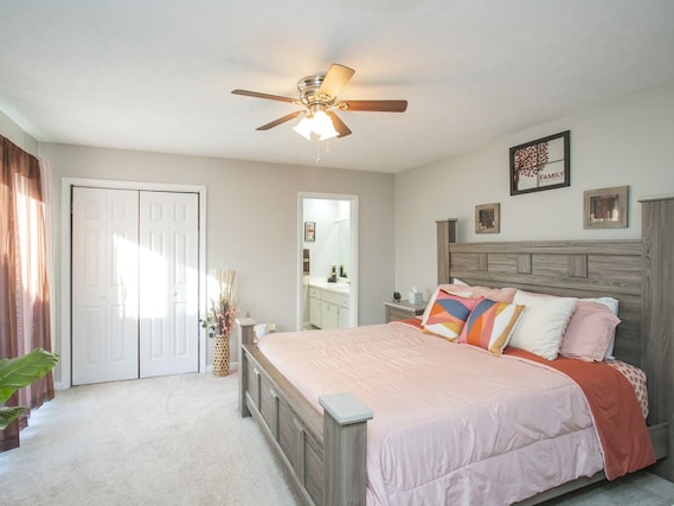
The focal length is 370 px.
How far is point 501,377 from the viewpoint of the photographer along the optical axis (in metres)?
2.10

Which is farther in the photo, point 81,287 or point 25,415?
point 81,287

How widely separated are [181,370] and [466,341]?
3.07 m

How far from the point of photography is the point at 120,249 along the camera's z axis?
3.86 metres

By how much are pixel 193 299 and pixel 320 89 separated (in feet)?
9.81

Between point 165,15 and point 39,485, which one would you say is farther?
point 39,485

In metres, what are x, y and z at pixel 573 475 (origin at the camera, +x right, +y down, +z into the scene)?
(1.22, 1.15, 1.95)

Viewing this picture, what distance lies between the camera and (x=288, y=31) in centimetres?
177

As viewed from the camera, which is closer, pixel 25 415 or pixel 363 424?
pixel 363 424

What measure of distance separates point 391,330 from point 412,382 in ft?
4.36

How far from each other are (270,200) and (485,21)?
3.15 metres

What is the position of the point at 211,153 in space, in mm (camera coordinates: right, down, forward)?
(-1379, -1089, 4021)

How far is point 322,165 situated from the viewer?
4641 mm

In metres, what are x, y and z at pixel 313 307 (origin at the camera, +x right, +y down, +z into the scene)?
(-0.42, 0.95, 6.44)

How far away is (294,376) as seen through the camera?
7.40 feet

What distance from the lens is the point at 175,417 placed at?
305 centimetres

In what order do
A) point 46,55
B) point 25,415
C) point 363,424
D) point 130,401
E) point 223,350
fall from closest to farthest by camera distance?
1. point 363,424
2. point 46,55
3. point 25,415
4. point 130,401
5. point 223,350

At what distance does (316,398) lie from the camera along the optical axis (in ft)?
6.36

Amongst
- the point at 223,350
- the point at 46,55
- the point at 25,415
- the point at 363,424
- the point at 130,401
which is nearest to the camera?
the point at 363,424

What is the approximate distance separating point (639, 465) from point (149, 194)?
453 centimetres

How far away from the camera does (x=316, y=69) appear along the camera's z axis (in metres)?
2.13

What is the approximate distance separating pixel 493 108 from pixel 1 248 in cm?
360

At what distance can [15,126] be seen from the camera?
301cm
